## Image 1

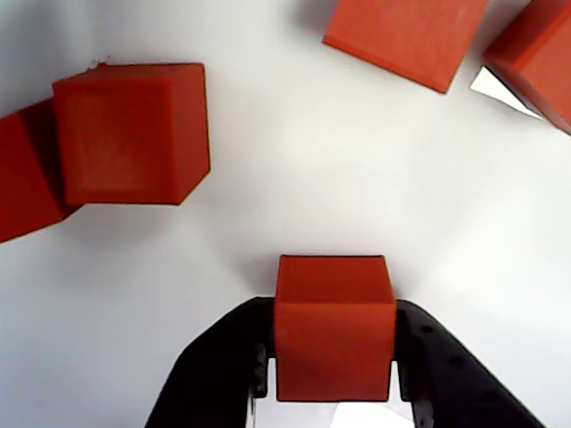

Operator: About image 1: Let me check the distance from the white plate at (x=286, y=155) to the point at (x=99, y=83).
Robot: 1.6 inches
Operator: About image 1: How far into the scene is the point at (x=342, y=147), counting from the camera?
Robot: 4.0 inches
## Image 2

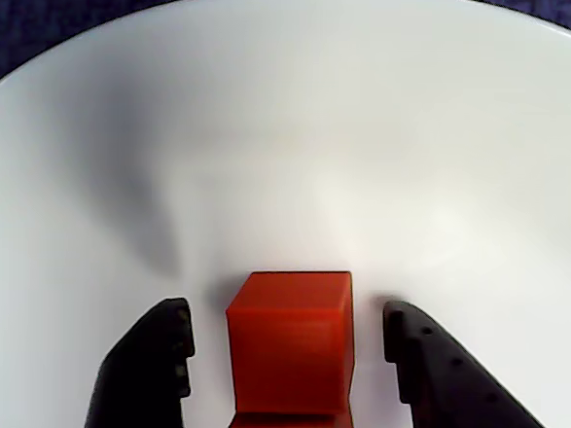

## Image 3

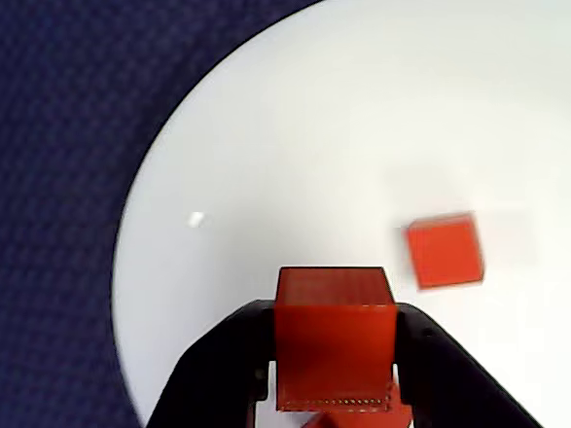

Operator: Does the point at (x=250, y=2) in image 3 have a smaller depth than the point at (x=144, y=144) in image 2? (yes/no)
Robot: No
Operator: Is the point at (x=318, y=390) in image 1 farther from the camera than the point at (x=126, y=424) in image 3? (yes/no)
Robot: No
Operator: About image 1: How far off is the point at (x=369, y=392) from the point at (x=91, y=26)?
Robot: 3.4 inches
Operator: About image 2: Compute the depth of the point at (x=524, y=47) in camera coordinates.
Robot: 3.1 inches
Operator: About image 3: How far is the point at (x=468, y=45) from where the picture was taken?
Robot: 6.6 inches
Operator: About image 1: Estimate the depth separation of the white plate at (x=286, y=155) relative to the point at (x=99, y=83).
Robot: 1.1 inches
